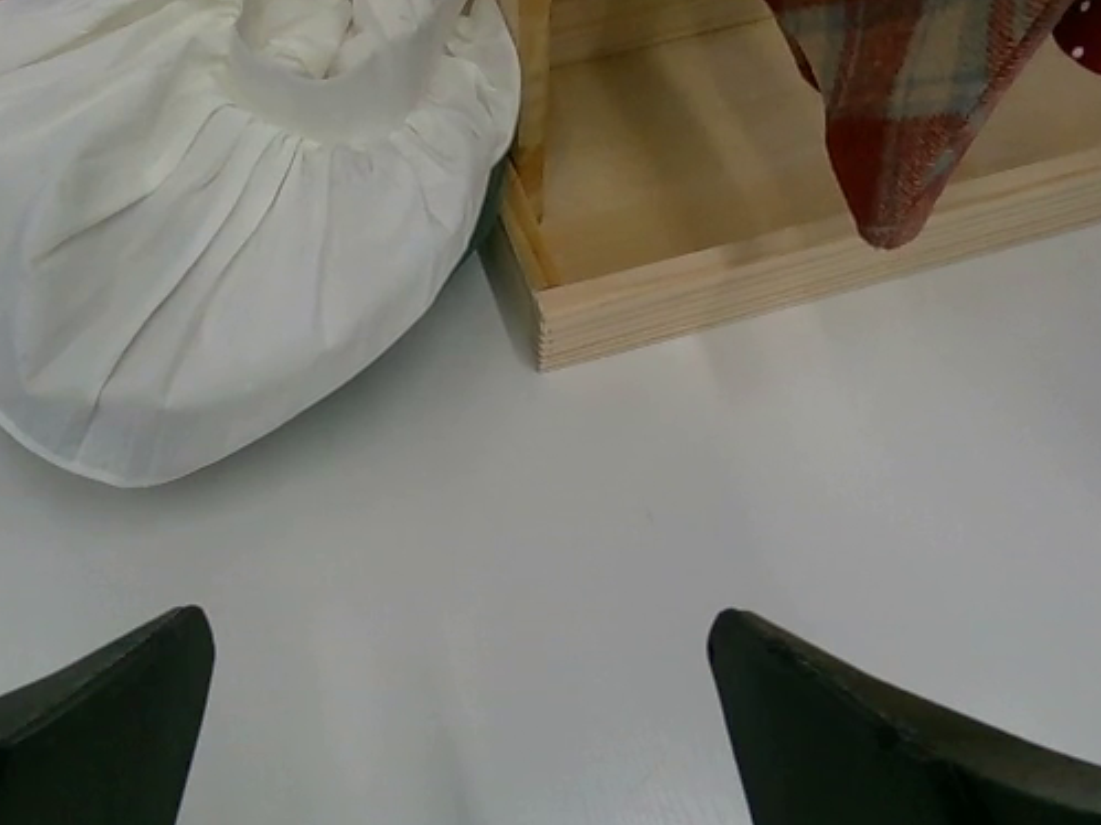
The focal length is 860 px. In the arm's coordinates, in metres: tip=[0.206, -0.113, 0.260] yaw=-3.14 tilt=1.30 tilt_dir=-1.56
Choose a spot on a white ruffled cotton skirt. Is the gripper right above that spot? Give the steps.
White ruffled cotton skirt: pixel (175, 204)
Going straight down, the gripper lands at: (489, 805)
Gap right in the picture: about -0.131 m
Gap up in the picture: about 0.222 m
Picture right, in the arm's axes = (cos(yaw), sin(yaw)) = (cos(-3.14), sin(-3.14)) = (-1.000, -0.002)
Picture up, in the arm's axes = (-sin(yaw), cos(yaw)) = (0.002, -1.000)
Move = gap right * picture right + gap up * picture up = -0.131 * (-1.000, -0.002) + 0.222 * (0.002, -1.000) = (0.131, -0.222) m
New position = tip + move = (0.206, -0.113) + (0.131, -0.222) = (0.337, -0.335) m
Distance to move = sqrt(0.131^2 + (-0.222)^2) = 0.258 m
Lined up (within 0.02 m)? 0.258 >= 0.02, so no
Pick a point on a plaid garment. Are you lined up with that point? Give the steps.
Plaid garment: pixel (910, 62)
Going straight down, the gripper lands at: (489, 805)
Gap right in the picture: about 0.139 m
Gap up in the picture: about 0.212 m
Picture right, in the arm's axes = (cos(yaw), sin(yaw)) = (cos(-3.14), sin(-3.14)) = (-1.000, -0.002)
Picture up, in the arm's axes = (-sin(yaw), cos(yaw)) = (0.002, -1.000)
Move = gap right * picture right + gap up * picture up = 0.139 * (-1.000, -0.002) + 0.212 * (0.002, -1.000) = (-0.139, -0.212) m
New position = tip + move = (0.206, -0.113) + (-0.139, -0.212) = (0.067, -0.325) m
Distance to move = sqrt((-0.139)^2 + (-0.212)^2) = 0.254 m
Lined up (within 0.02 m)? 0.254 >= 0.02, so no
